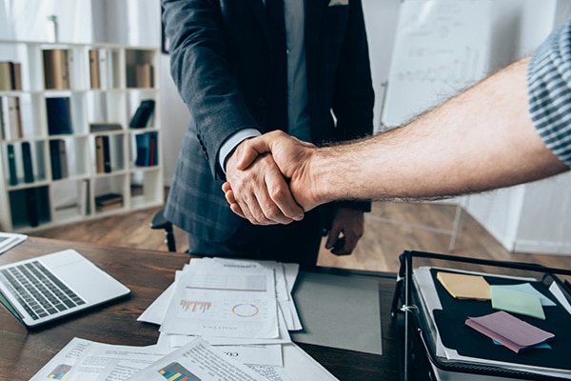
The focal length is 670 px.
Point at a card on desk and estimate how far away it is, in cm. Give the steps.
Location: (339, 311)
Endpoints: (294, 290), (380, 333)
Size in the image = sqrt((380 - 294)^2 + (333 - 290)^2) = 96 px
Real size: about 16.5 cm
Distance = focal length * real size / size in the image = 670 * 16.5 / 96 = 115.2 cm
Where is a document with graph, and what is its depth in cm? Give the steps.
Location: (224, 302)
Endpoints: (169, 303), (275, 301)
Size in the image = sqrt((275 - 169)^2 + (303 - 301)^2) = 106 px
Real size: about 17.9 cm
Distance = focal length * real size / size in the image = 670 * 17.9 / 106 = 113.1 cm
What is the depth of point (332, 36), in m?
1.490
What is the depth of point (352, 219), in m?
1.572
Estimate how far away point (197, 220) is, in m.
1.465
